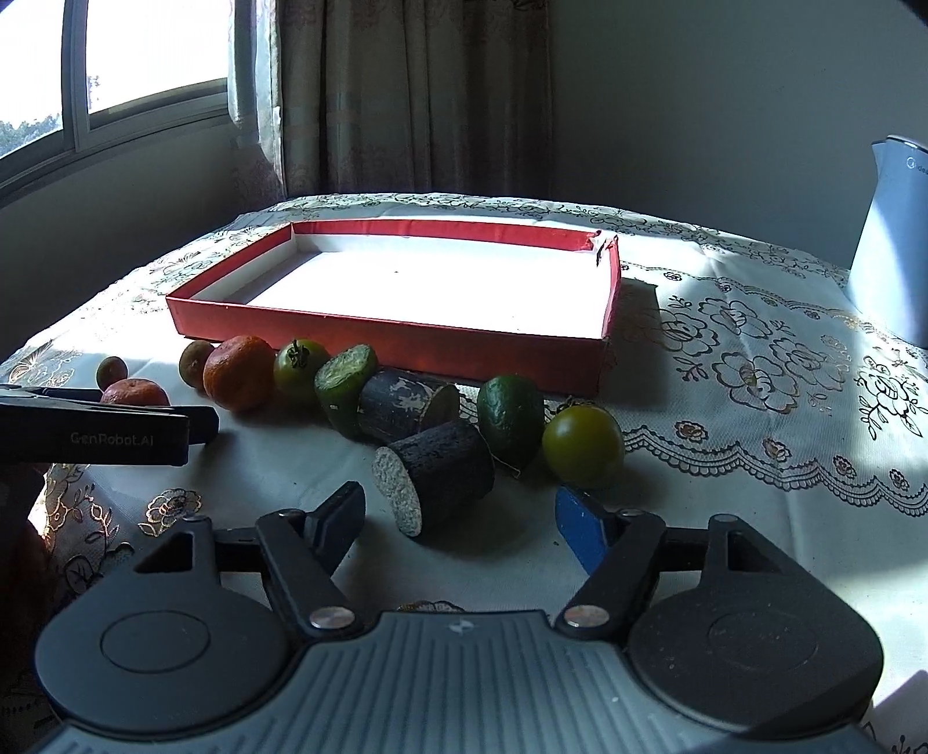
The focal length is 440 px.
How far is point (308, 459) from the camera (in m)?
0.20
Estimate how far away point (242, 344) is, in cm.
21.4
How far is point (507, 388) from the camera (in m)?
0.19
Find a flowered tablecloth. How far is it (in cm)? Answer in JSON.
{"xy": [754, 372], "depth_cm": 24.7}
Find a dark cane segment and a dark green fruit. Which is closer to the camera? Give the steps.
Dark cane segment: pixel (441, 470), depth ≈ 14.9 cm
Dark green fruit: pixel (511, 421), depth ≈ 18.2 cm
Compare the depths: 14.9 < 18.2
Answer: dark cane segment
